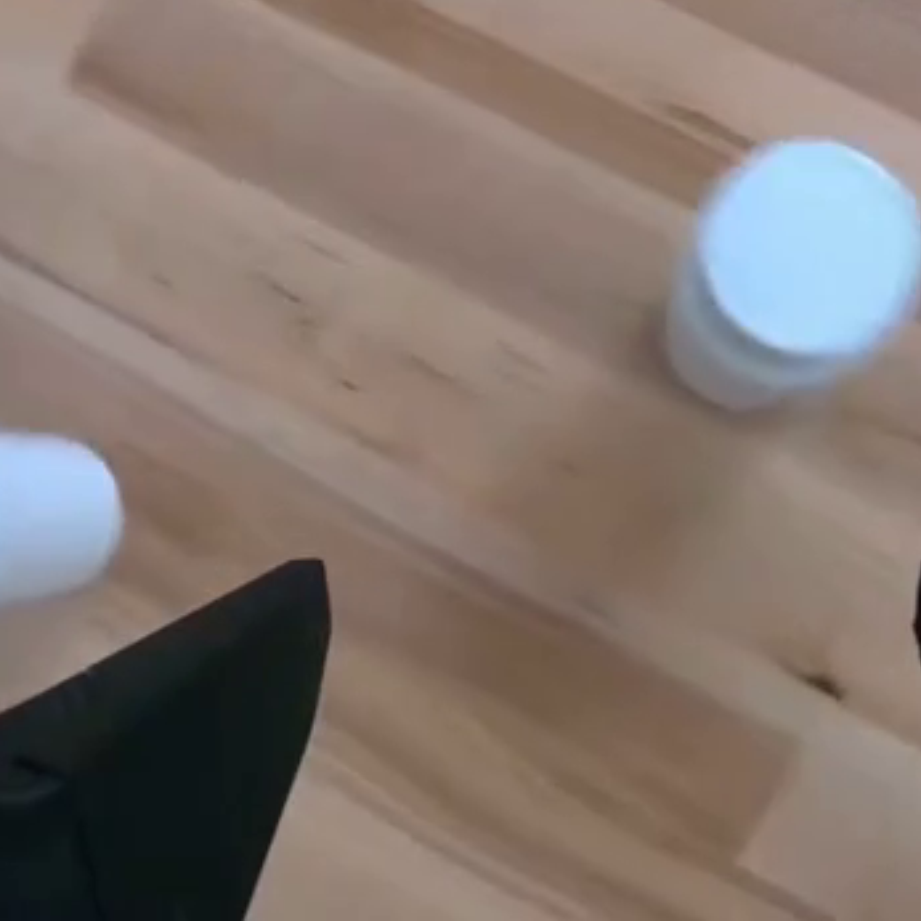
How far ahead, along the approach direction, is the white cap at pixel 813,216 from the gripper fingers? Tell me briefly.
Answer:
About 4.5 cm.
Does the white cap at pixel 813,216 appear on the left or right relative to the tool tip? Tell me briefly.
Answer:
Confirmed: right.
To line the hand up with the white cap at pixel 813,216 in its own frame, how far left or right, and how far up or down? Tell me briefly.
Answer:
You'd move 3.0 cm to the right and 4.1 cm up.
